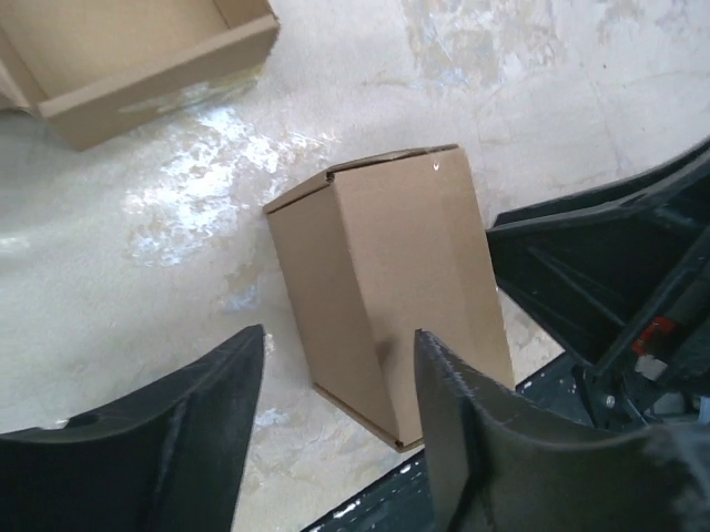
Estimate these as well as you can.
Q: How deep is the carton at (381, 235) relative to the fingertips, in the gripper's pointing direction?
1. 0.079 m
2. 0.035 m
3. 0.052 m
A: 2. 0.035 m
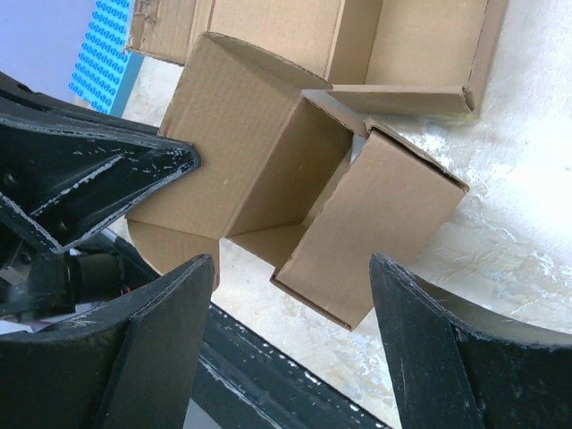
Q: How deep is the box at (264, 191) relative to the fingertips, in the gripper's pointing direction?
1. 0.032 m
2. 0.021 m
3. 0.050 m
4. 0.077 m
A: 4. 0.077 m
